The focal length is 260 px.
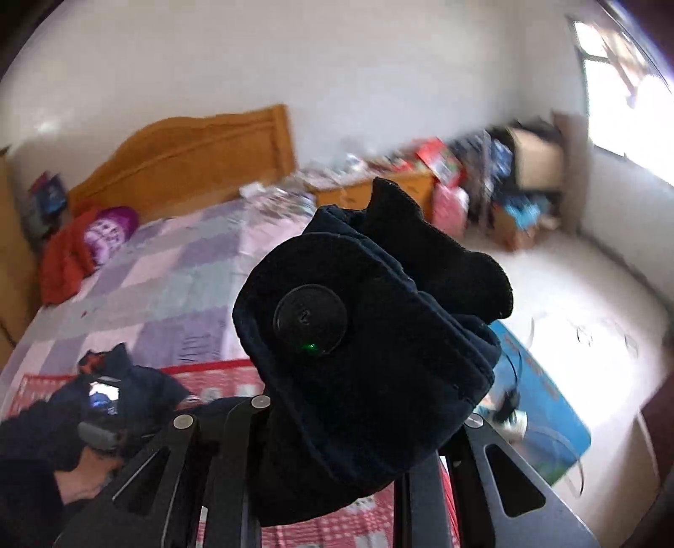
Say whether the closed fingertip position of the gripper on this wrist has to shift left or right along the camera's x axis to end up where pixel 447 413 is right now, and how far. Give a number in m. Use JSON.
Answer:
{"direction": "right", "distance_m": 0.029}

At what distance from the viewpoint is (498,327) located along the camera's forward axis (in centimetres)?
66.1

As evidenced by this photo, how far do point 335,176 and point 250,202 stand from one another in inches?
23.06

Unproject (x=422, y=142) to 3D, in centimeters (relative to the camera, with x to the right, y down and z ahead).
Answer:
(75.3, -116.2, 180.6)

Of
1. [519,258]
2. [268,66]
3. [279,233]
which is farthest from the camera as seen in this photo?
[519,258]

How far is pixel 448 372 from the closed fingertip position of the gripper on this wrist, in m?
0.077

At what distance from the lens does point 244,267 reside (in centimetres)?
89.1

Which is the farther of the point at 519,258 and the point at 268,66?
the point at 519,258

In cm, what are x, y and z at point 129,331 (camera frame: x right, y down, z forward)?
(-65.9, 15.3, 65.0)

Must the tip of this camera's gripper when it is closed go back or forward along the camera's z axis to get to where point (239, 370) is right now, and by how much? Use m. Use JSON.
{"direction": "forward", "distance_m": 0.387}

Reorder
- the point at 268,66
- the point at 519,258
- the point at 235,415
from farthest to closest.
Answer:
the point at 519,258
the point at 268,66
the point at 235,415

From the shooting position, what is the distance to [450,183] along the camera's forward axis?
175.6 centimetres

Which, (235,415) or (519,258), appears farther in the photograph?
(519,258)

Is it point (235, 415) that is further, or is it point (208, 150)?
point (208, 150)

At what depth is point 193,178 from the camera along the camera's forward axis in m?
1.554

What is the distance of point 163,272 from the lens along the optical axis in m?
0.954

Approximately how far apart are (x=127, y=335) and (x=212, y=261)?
1.480ft

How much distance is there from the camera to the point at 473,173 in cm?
175.6

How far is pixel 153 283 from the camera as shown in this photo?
88.5 cm

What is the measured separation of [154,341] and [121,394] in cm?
23.3

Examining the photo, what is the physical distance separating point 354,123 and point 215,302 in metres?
1.635

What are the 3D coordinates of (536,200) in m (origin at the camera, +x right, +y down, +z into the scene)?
(1.794, -0.728, 1.655)

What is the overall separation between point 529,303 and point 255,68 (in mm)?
2355

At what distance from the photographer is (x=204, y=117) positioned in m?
1.372

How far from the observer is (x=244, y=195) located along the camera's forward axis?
65.25 inches

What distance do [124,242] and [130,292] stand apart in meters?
0.867

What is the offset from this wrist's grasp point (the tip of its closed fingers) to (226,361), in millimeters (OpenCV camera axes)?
(-238, 138, 407)
